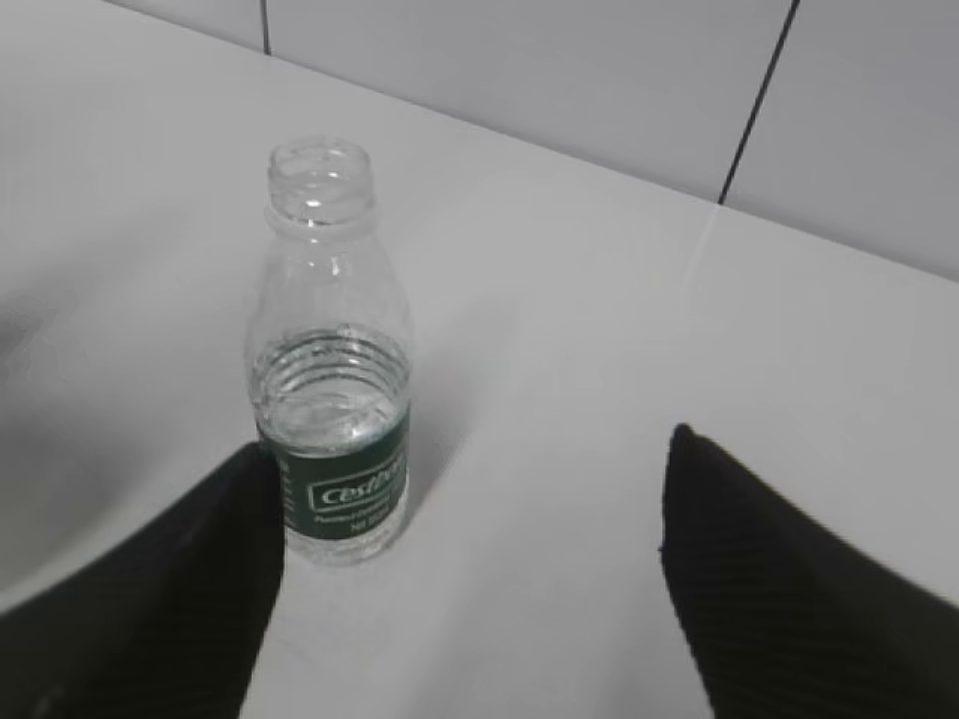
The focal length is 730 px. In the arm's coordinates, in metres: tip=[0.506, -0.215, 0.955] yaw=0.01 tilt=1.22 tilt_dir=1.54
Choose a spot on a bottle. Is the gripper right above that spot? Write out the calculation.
Bottle: pixel (331, 328)
Going straight down, the gripper lands: below the image
Error right in the image ≈ -0.036 m
Error up in the image ≈ 0.096 m
Image right, in the arm's axes = (cos(yaw), sin(yaw)) = (cos(0.01), sin(0.01)) = (1.000, 0.010)
Image up, in the arm's axes = (-sin(yaw), cos(yaw)) = (-0.010, 1.000)
Move = error right * image right + error up * image up = -0.036 * (1.000, 0.010) + 0.096 * (-0.010, 1.000) = (-0.037, 0.096) m
New position = tip + move = (0.506, -0.215) + (-0.037, 0.096) = (0.469, -0.119) m
Length of the move = sqrt((-0.037)^2 + 0.096^2) = 0.103 m
Lined up (within 0.02 m)? 0.103 >= 0.02, so no
